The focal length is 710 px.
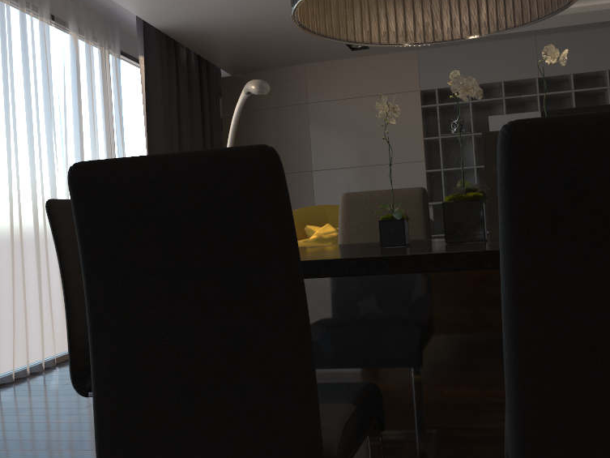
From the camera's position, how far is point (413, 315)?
6.37ft

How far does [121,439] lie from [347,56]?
6.23 meters

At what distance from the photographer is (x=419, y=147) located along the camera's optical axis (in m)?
6.96

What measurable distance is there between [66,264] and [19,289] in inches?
110

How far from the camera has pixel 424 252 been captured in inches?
59.7

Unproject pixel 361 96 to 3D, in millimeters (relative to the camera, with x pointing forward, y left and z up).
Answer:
(7115, -574, 1337)

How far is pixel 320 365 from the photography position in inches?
79.5

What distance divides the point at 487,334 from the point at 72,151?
13.8 feet

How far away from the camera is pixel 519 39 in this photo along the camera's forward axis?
21.9 ft

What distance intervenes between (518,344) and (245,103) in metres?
6.79

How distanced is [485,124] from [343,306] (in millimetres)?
5555

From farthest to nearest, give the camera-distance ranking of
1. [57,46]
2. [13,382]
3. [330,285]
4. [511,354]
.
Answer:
[57,46] > [13,382] > [330,285] > [511,354]

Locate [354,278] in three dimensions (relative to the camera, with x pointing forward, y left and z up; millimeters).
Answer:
(1985, -138, -137)

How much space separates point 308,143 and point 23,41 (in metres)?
3.17

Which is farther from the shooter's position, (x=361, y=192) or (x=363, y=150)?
(x=363, y=150)

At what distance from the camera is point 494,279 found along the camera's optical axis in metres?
1.88

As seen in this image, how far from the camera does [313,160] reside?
7.27 metres

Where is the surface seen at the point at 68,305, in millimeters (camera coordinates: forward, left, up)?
(2081, 670, -215)

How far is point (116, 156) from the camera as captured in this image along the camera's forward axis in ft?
19.9

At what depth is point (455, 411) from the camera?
6.28ft

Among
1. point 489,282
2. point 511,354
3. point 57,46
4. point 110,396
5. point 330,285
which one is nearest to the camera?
point 511,354

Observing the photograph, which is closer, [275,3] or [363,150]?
[275,3]

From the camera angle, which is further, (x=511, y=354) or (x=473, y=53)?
(x=473, y=53)
